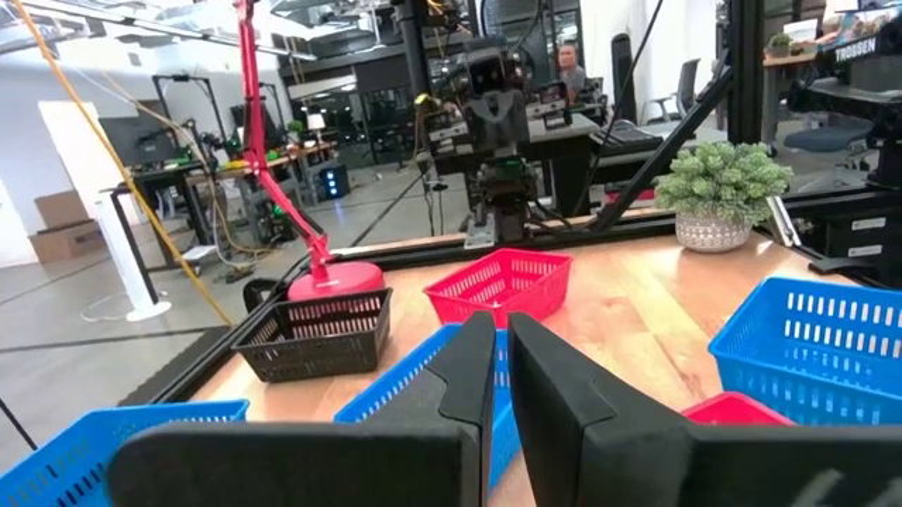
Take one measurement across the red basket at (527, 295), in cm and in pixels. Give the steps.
Actual size ~ 15.2 cm
Edge pixels: (436, 283), (566, 293)
Size in pixels = sqrt((566 - 436)**2 + (293 - 283)**2) = 130 px
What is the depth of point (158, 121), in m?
3.77
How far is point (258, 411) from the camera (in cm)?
43.9
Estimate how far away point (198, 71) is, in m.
4.56
